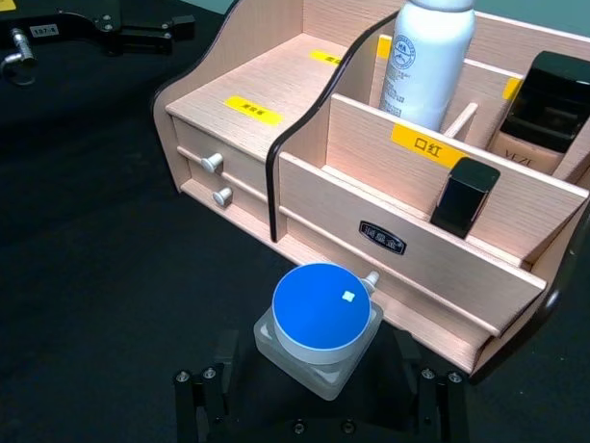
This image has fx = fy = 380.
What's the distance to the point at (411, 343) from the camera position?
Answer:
0.15 metres
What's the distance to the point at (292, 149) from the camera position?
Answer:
0.25 metres
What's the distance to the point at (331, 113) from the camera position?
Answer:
0.26 metres
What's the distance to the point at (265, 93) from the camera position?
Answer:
0.30 metres
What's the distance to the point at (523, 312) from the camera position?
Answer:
0.19 metres
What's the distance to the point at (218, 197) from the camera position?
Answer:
0.30 metres
